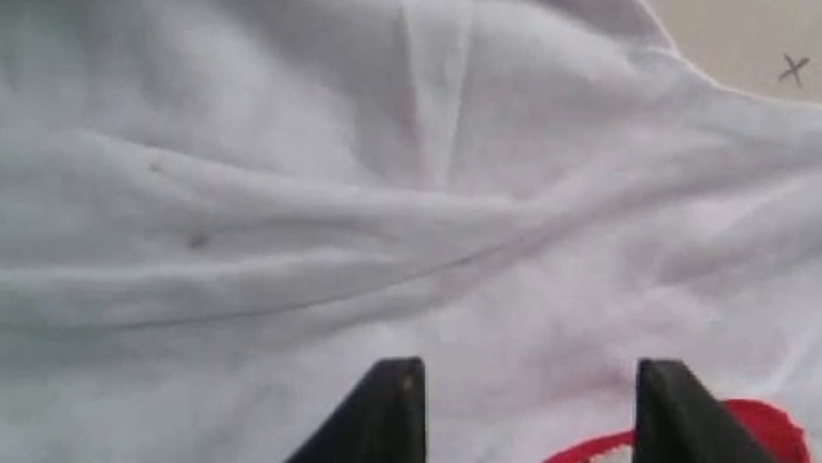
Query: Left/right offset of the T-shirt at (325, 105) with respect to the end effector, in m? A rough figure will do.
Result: left by 0.05 metres
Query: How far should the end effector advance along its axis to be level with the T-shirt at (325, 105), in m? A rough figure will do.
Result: 0.10 metres
